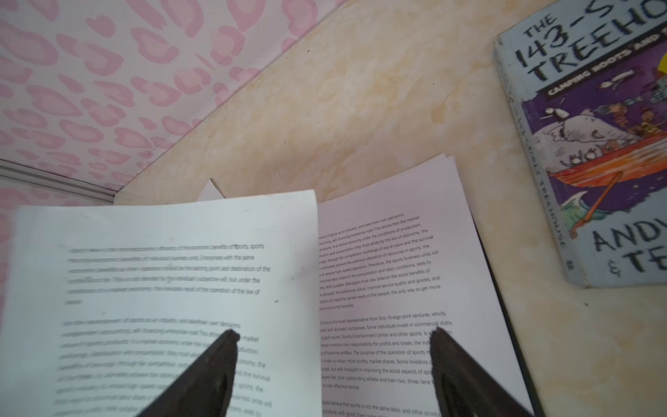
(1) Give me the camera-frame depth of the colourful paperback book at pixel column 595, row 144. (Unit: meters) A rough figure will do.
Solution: Its depth is about 0.15 m.
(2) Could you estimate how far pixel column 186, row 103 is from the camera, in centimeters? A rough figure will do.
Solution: It's roughly 51 cm from the lens.
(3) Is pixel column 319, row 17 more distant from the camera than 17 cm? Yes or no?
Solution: yes
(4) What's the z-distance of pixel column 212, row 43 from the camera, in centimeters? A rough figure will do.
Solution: Pixel column 212, row 43 sits about 41 cm away.
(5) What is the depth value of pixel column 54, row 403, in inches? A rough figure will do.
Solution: It's 6 in away.
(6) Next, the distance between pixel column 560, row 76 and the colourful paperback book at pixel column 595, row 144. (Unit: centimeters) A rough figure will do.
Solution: approx 5 cm
